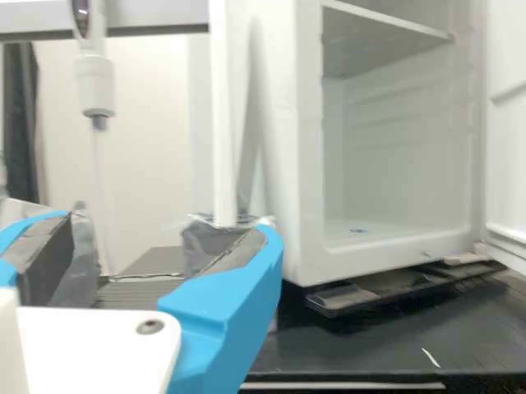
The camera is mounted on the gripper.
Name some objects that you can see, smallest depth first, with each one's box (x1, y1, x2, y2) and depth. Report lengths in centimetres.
black plastic tray: [304, 261, 505, 318]; 39.1 cm
white mini fridge: [207, 0, 526, 287]; 66.1 cm
dark curtain: [3, 43, 39, 203]; 115.3 cm

